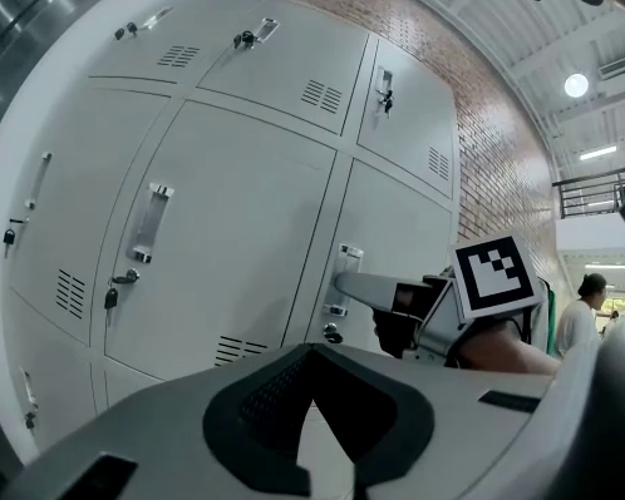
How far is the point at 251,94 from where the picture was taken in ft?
0.800

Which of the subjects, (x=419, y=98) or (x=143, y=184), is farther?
(x=419, y=98)

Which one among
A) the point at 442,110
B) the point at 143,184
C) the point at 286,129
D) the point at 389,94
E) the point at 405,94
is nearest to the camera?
the point at 143,184

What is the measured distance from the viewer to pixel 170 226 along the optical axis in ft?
0.699

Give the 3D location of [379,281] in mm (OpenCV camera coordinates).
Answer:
(66, 31, 180)

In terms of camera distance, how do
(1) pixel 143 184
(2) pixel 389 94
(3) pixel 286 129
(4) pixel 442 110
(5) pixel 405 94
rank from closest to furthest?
(1) pixel 143 184 < (3) pixel 286 129 < (2) pixel 389 94 < (5) pixel 405 94 < (4) pixel 442 110

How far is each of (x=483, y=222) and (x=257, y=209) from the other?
4.985ft

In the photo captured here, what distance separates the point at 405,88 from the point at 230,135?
0.428 metres

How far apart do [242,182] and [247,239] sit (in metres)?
0.080

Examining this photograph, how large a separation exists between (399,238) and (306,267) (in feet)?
0.567

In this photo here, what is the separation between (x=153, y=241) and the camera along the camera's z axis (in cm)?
20.6

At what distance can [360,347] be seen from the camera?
0.287 meters

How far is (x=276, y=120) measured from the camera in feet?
0.839

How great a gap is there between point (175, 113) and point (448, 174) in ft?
1.800

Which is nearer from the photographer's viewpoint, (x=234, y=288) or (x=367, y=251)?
(x=234, y=288)

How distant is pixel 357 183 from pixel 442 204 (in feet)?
0.700

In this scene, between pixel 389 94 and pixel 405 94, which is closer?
pixel 389 94

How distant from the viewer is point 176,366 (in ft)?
0.681

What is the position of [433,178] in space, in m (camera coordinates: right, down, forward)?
(0.257, -0.151, 0.346)

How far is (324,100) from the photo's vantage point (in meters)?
0.279

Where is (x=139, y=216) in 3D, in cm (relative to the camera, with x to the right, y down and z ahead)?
(-23.2, -4.4, 20.0)

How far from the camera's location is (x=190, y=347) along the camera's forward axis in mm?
216

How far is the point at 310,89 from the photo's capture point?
27.3cm
